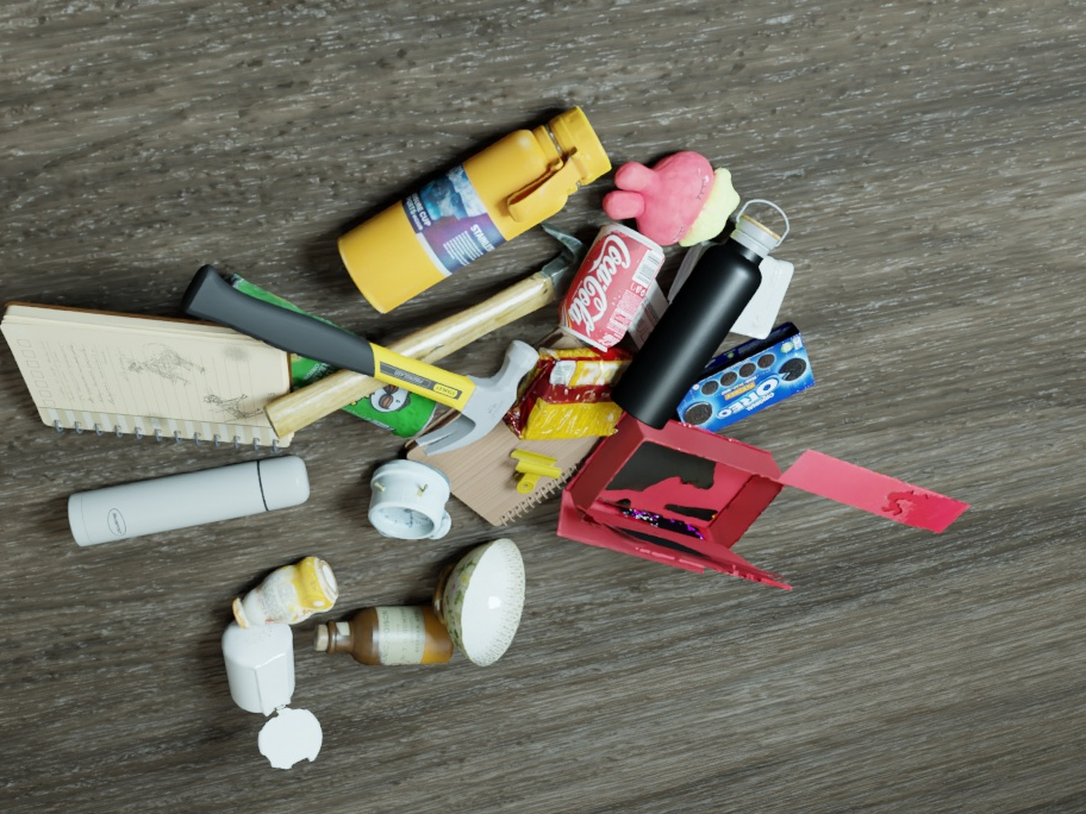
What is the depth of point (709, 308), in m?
0.99
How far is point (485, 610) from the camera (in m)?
1.21
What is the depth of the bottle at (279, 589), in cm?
118.8
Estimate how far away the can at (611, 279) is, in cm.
98.6
